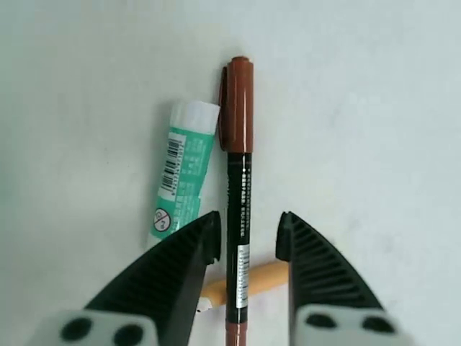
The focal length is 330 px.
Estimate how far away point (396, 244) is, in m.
0.177
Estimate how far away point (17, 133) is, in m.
0.152
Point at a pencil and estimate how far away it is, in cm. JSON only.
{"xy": [262, 277], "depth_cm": 16.2}
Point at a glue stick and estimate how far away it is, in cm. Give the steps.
Pixel: (180, 177)
Edge pixels: (162, 172), (204, 180)
Apparent span = √((204 − 162)² + (180 − 172)²) = 43 px
Physical span ≈ 1.9 cm
Depth = focal length × physical span / apparent span = 330 × 1.9 / 43 = 14.6 cm
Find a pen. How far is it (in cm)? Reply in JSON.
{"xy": [238, 165], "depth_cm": 14.3}
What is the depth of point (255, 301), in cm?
17.5
